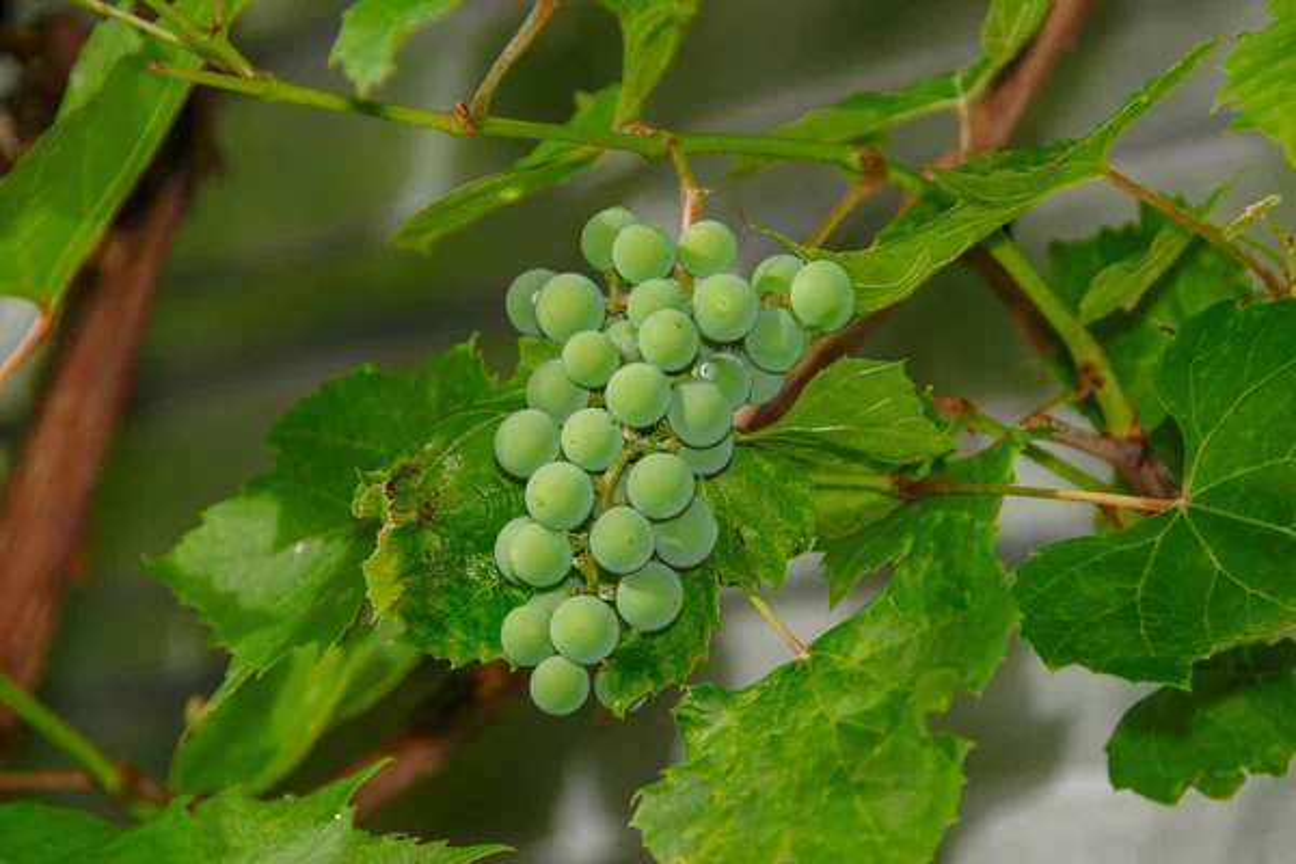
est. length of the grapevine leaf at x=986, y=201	3 inches
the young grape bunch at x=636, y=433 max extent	4 inches
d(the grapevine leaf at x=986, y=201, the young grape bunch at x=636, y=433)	3 inches
